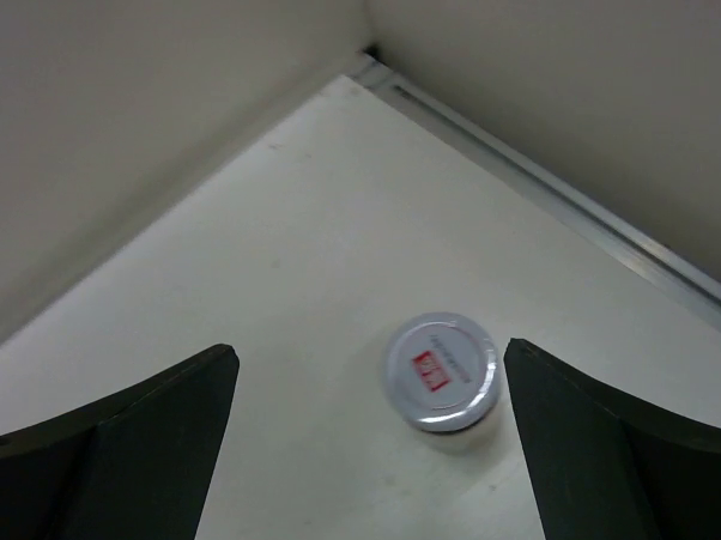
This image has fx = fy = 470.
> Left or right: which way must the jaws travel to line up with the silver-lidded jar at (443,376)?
right
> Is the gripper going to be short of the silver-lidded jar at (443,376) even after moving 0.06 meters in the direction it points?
no
